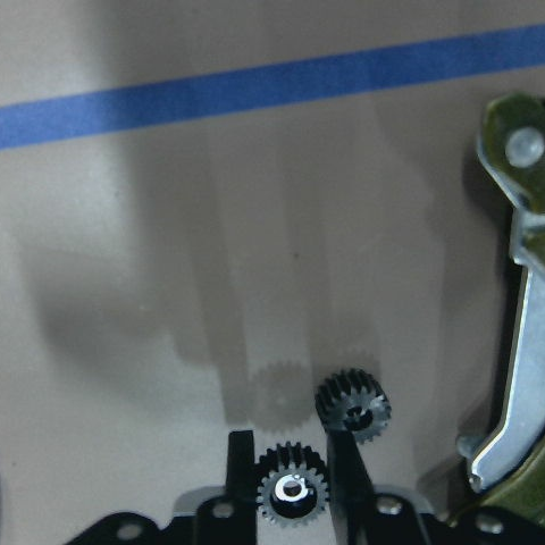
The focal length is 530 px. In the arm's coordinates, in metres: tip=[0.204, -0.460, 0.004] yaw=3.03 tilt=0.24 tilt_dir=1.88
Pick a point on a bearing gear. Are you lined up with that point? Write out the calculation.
Bearing gear: at (292, 495)
Spot straight below the gripper: (290, 463)
Gap right in the picture ≈ -0.001 m
Gap up in the picture ≈ -0.003 m
Picture right, in the arm's axes = (cos(yaw), sin(yaw)) = (cos(3.03), sin(3.03)) = (-0.994, 0.111)
Picture up, in the arm's axes = (-sin(yaw), cos(yaw)) = (-0.111, -0.994)
Move = gap right · picture right + gap up · picture up = -0.001 · (-0.994, 0.111) + (-0.003) · (-0.111, -0.994) = (0.001, 0.003) m
New position = tip + move = (0.204, -0.460) + (0.001, 0.003) = (0.205, -0.457) m
Distance to move = √(0.001² + 0.003²) = 0.003 m
Lined up (within 0.02 m)? 0.003 < 0.02, so yes
